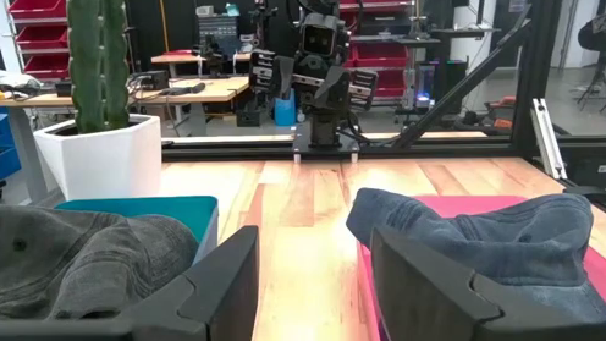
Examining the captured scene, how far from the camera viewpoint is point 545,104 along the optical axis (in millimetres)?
712

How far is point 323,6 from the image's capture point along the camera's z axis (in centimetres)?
58.5

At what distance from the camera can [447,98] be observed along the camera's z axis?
2.398ft

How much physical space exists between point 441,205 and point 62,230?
1.225 feet

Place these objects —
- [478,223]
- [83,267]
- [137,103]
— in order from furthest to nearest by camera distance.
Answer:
[137,103] > [478,223] > [83,267]

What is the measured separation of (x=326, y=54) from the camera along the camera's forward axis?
1.861 feet

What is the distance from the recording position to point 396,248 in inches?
3.53

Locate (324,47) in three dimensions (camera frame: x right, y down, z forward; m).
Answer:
(0.029, -0.174, 0.562)

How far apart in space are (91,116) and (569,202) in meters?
0.488

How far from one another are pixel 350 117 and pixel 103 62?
45.2cm

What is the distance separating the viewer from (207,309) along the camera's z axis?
0.061m

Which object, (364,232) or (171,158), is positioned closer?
(364,232)

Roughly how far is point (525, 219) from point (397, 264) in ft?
0.910

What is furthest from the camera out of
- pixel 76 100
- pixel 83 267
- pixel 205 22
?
pixel 205 22

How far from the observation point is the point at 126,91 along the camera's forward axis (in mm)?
486

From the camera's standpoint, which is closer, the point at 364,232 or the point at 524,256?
the point at 524,256

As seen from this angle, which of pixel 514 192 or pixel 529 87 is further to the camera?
pixel 529 87

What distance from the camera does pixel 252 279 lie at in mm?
90

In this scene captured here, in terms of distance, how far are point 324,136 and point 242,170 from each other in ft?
0.557

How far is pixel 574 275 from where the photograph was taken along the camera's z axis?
0.266 metres

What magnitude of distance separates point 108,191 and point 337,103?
0.324 metres

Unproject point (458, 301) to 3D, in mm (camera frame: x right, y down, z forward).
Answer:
(26, 22, 66)

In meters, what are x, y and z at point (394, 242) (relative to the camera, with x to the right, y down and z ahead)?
(0.021, 0.017, 0.094)
